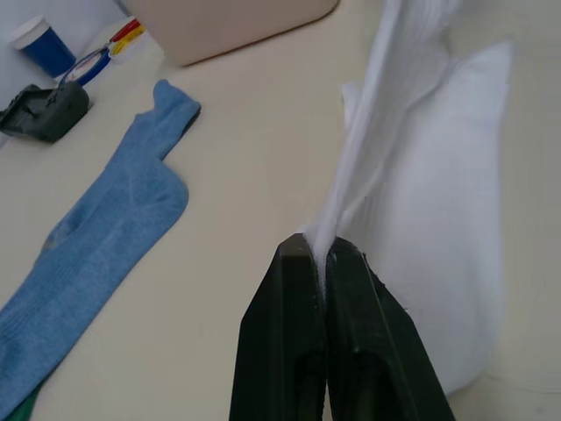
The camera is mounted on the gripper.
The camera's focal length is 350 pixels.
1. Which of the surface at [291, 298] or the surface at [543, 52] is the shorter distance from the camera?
the surface at [291, 298]
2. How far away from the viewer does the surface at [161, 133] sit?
33.2 centimetres
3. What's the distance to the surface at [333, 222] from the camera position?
9.6 centimetres
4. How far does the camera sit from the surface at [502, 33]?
21.6 centimetres
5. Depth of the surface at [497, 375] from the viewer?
12.2 centimetres
